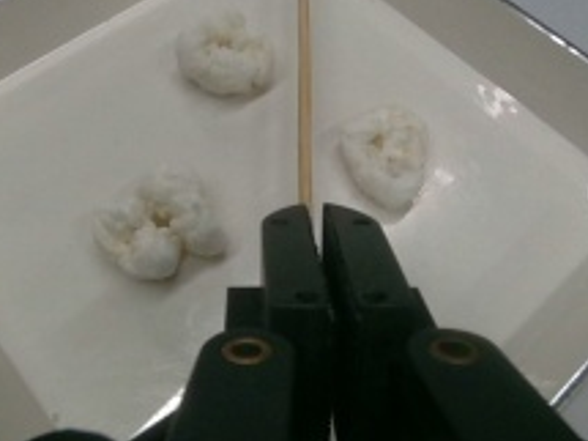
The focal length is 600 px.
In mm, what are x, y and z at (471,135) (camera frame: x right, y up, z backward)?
(44, 21, -153)

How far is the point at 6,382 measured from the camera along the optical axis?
0.369 feet

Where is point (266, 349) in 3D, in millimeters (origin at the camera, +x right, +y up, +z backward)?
(-3, -15, -71)

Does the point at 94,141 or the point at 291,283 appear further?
the point at 94,141

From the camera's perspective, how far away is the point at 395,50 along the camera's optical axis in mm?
164

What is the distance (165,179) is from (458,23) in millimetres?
91

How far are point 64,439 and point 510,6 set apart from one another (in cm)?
14.2

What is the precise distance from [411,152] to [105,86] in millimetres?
79

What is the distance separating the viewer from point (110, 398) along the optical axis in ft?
0.379

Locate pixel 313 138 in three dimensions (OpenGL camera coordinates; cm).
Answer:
(0.4, 2.0, -14.8)

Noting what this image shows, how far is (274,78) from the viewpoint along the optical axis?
0.157m

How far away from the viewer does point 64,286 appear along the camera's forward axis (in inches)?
4.94

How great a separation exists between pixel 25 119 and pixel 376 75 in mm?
91

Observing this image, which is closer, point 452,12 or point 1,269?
point 1,269

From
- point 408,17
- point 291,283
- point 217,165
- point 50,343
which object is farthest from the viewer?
point 408,17

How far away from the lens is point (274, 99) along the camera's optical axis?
0.153 meters

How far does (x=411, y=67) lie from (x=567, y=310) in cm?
7.3

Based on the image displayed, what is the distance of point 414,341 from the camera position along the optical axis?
0.072m

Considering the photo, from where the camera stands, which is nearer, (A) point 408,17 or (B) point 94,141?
(B) point 94,141

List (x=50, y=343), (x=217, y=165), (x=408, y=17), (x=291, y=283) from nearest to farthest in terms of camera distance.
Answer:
1. (x=291, y=283)
2. (x=50, y=343)
3. (x=217, y=165)
4. (x=408, y=17)

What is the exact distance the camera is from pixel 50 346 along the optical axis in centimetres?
11.9

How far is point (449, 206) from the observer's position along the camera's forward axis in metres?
0.142

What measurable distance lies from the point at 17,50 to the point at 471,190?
0.393 ft
